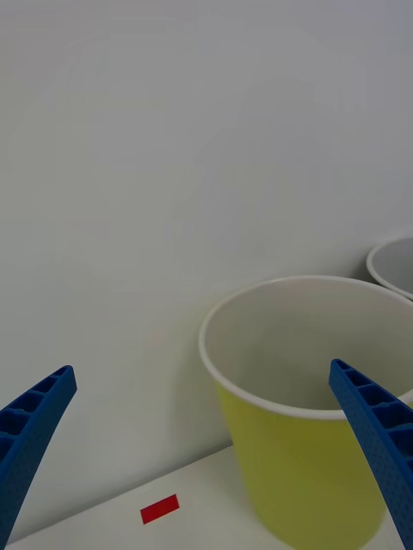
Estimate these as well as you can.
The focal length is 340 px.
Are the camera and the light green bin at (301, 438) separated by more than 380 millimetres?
No
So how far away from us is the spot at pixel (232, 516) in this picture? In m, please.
0.389 metres
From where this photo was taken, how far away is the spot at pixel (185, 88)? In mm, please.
301 millimetres
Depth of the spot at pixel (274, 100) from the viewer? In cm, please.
33.4 centimetres
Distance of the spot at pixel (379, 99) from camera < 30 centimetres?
No
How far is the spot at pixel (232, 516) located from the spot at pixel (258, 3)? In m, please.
0.529 metres
